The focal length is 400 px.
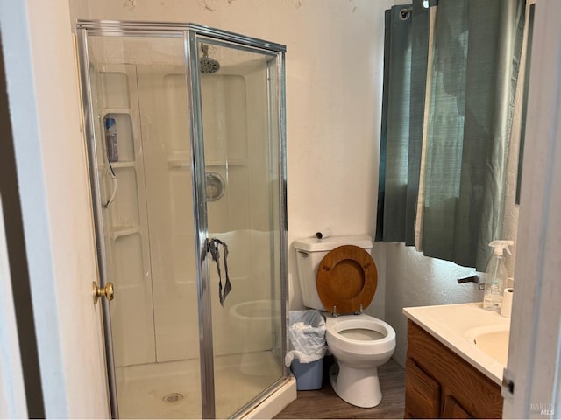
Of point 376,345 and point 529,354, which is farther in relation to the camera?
point 376,345

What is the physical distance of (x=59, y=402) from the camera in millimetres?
626

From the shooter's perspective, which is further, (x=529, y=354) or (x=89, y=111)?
(x=89, y=111)

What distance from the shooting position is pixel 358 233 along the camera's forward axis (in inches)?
109

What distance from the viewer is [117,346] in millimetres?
2066

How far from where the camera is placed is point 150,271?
237 cm

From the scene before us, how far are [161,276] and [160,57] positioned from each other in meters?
1.25

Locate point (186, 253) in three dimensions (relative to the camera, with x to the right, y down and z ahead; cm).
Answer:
(-56, 26, 236)

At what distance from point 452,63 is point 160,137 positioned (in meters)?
1.59

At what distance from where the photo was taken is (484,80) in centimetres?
175

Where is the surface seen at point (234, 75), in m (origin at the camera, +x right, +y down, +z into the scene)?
(-0.25, -0.74, 2.18)

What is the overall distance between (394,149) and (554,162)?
1932mm

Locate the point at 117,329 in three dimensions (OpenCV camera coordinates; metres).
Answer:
(-0.87, 0.64, 2.12)

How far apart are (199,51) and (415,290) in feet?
6.15

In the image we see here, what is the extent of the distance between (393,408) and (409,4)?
2.35 m

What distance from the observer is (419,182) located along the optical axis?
221 centimetres

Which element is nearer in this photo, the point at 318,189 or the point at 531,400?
the point at 531,400

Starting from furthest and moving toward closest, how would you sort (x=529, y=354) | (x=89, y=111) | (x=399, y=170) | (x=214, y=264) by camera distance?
(x=399, y=170) > (x=214, y=264) > (x=89, y=111) > (x=529, y=354)

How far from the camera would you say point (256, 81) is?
88.1 inches

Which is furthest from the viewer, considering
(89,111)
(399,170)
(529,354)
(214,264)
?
(399,170)

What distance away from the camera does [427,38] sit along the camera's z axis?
216 cm

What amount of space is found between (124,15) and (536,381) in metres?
2.49

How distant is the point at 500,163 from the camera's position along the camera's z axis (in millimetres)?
1729
